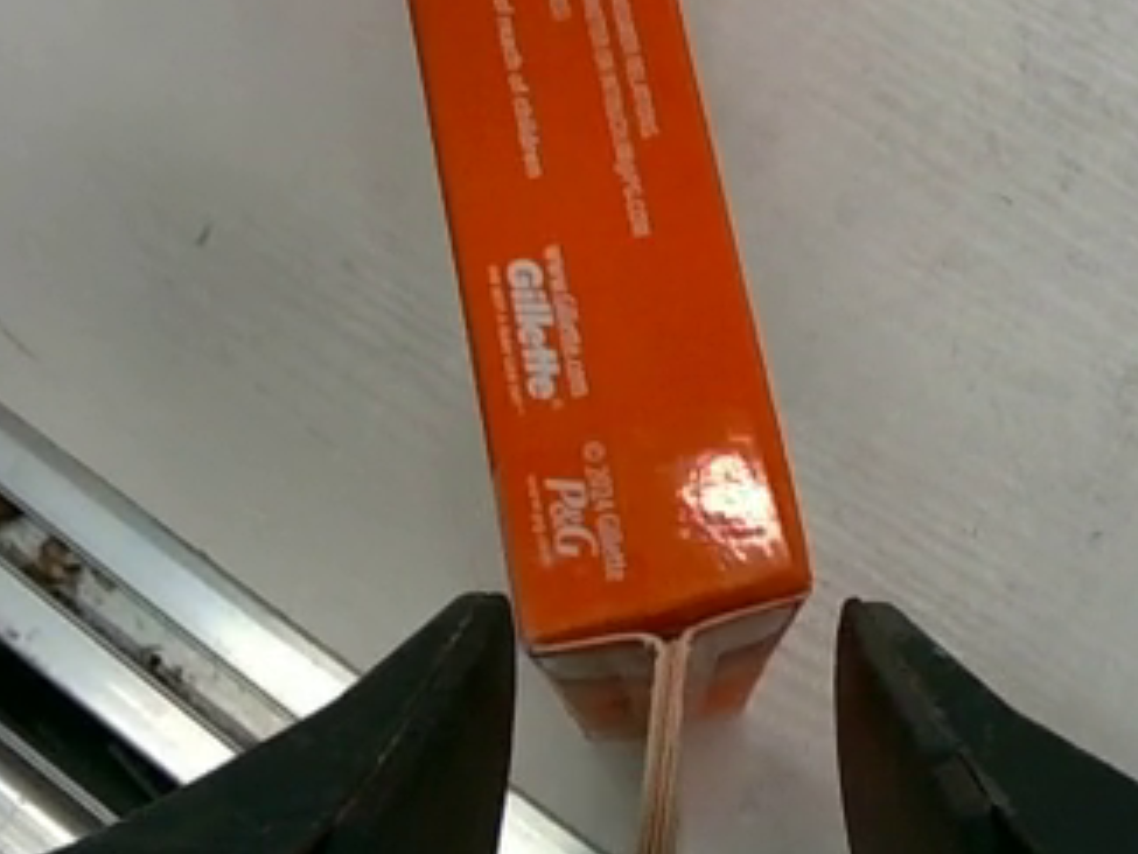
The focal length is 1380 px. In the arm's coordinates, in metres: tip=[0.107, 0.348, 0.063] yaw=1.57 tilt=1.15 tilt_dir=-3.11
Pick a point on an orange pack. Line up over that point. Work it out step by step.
Orange pack: pixel (656, 547)
Spot straight below the gripper: (648, 609)
Error right in the image ≈ 0.003 m
Error up in the image ≈ 0.002 m
Image right, in the arm's axes = (cos(yaw), sin(yaw)) = (cos(1.57), sin(1.57)) = (0.001, 1.000)
Image up, in the arm's axes = (-sin(yaw), cos(yaw)) = (-1.000, 0.001)
Move = error right · image right + error up · image up = 0.003 · (0.001, 1.000) + 0.002 · (-1.000, 0.001) = (-0.002, 0.003) m
Target = tip + move = (0.107, 0.348) + (-0.002, 0.003) = (0.105, 0.351) m
Length of the move = √((-0.002)² + 0.003²) = 0.004 m
Lined up before moving (within 0.02 m)? 0.004 < 0.02, so yes
